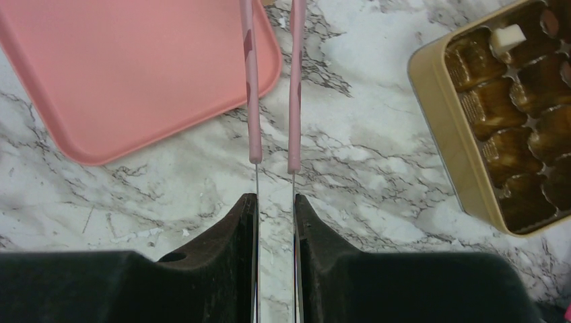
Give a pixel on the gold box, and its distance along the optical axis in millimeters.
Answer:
(430,114), 272 millimeters

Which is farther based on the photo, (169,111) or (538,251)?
(538,251)

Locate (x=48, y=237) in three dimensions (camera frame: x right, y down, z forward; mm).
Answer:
(-239, 74, 290)

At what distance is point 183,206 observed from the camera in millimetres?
289

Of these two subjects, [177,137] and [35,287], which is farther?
[177,137]

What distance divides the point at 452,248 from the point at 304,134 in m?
0.20

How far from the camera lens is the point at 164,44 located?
26.3 centimetres

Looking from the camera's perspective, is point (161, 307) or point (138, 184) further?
point (138, 184)

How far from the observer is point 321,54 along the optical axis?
0.27 metres

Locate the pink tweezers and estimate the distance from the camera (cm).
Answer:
[254,101], 13.6 cm

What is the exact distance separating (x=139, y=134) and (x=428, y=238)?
1.004ft

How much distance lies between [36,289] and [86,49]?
0.30m

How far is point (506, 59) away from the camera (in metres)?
0.24

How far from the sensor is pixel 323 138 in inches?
11.14

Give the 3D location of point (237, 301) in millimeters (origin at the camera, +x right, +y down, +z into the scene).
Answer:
(-14, 38, 79)

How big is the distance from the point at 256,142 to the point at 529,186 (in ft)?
0.87

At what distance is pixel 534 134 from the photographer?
245 millimetres

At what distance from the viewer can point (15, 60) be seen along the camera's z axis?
0.840 feet

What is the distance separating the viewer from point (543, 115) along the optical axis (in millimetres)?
239
